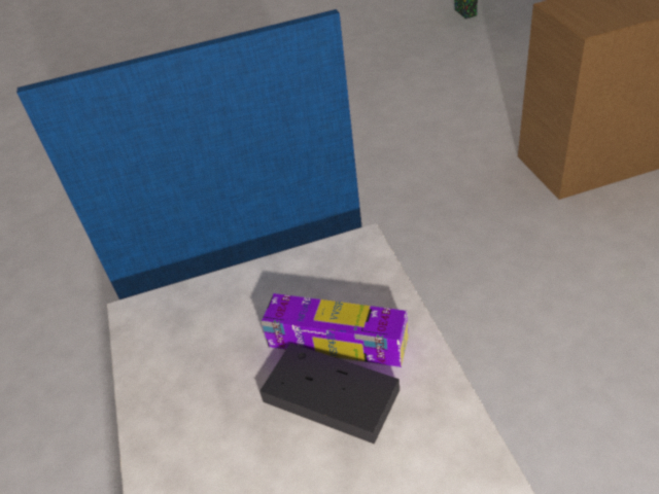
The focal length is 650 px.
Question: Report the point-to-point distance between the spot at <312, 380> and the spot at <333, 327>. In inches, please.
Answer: 3.5

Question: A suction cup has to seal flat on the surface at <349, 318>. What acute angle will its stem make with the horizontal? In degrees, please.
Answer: 90

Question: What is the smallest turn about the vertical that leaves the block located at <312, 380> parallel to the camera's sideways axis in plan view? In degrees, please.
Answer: 26

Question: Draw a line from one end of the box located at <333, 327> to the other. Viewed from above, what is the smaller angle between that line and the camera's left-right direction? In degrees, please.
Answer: 15

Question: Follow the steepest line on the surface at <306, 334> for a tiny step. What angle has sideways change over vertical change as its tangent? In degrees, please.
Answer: 0

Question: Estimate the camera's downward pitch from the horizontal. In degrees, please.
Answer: 43

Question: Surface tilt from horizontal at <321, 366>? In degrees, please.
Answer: 0

